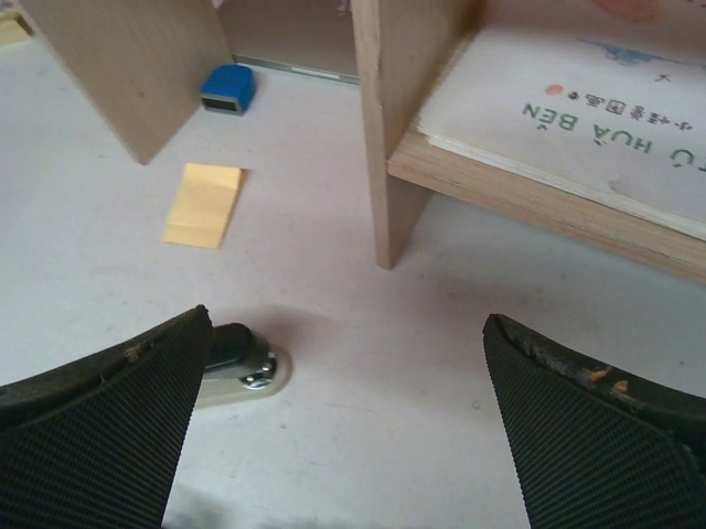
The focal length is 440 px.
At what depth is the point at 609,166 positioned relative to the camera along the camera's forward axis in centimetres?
19.0

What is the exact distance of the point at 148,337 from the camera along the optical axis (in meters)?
0.111

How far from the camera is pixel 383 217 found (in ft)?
0.877

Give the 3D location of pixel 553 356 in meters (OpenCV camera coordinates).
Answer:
(0.048, 0.021, 0.103)

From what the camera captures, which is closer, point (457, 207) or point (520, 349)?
point (520, 349)

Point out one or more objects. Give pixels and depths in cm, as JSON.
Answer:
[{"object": "bookshelf", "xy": [382, 121], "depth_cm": 19.8}, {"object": "stapler", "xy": [237, 357], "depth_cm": 24.6}, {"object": "book", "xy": [584, 121], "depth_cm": 20.2}]

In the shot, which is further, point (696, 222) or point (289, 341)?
point (289, 341)

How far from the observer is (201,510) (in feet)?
0.870

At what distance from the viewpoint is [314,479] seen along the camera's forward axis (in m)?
0.267

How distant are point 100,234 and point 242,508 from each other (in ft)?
0.828

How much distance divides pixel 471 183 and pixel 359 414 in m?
0.163

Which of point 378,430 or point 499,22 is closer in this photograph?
point 499,22

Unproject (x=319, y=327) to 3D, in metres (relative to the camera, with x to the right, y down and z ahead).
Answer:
(-0.023, 0.042, 0.313)

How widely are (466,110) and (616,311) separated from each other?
18.6 centimetres

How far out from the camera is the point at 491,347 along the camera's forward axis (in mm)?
145

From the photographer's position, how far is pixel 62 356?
12.63 inches

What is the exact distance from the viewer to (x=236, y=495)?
0.267m

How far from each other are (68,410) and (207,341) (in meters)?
0.072
